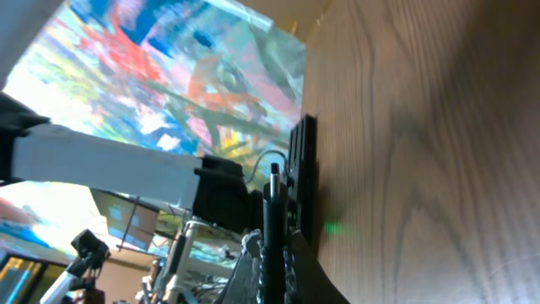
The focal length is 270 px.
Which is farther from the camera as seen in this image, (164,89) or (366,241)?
(164,89)

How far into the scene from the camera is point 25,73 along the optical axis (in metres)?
1.097

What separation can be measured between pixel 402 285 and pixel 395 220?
55mm

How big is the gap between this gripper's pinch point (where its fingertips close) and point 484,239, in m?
0.168

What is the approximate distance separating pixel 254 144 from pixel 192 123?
11.18 inches

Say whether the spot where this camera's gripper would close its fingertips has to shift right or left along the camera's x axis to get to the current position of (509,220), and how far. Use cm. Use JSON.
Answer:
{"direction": "right", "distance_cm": 15.2}

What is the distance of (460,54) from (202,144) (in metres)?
1.159

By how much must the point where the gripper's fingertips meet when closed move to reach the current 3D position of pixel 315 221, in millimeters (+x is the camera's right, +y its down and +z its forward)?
(68, 64, 286)

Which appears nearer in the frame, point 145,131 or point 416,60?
point 416,60

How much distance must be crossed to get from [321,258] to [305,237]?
0.039 metres

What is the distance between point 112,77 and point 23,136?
85.0cm

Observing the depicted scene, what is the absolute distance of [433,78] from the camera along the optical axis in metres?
0.272

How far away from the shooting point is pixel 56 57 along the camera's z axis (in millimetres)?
999

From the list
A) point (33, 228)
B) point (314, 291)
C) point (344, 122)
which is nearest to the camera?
point (314, 291)

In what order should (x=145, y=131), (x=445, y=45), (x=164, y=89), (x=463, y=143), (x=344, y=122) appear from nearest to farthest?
(x=463, y=143)
(x=445, y=45)
(x=344, y=122)
(x=164, y=89)
(x=145, y=131)

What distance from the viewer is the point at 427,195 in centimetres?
23.1

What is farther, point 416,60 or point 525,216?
point 416,60

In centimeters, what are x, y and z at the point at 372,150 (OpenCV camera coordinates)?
(12.3, 0.0, 32.1)

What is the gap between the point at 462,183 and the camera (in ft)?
0.676

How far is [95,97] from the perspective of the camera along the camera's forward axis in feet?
3.746

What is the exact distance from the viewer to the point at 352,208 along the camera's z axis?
0.319 meters

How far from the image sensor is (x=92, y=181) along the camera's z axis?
0.307 meters

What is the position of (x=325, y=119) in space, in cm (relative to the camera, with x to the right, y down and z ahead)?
(9.9, -5.3, 47.1)

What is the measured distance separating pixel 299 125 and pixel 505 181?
357mm

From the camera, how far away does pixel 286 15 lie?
73.1cm

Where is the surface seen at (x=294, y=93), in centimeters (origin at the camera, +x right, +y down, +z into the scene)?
(9.6, -19.9, 95.8)

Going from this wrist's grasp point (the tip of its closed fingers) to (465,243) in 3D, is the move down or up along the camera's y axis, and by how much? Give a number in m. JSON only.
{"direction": "down", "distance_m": 0.030}
